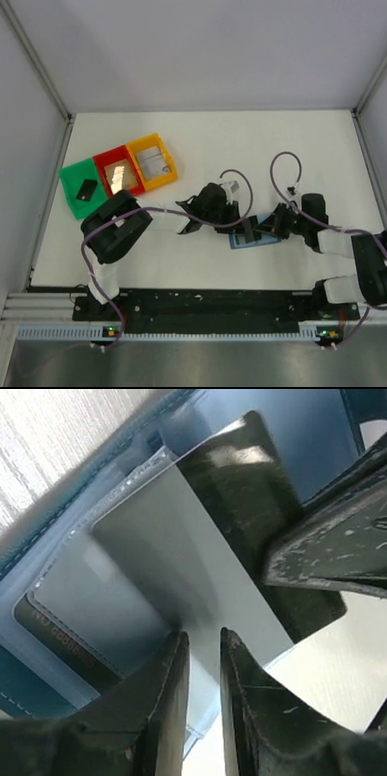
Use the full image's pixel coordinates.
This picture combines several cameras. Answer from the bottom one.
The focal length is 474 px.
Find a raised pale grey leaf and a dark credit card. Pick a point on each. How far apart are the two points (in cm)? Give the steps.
Raised pale grey leaf: pixel (167, 551), depth ≈ 13.1 cm
Dark credit card: pixel (245, 497), depth ≈ 13.4 cm
Offset across the image ≈ 2.7 cm
Depth offset = 13.4 − 13.1 = 0.3 cm
Distance = √(offset across the image² + depth offset²) = √(2.7² + 0.3²) = 2.7 cm
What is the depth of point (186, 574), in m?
0.14
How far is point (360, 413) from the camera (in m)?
0.18
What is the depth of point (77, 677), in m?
0.13
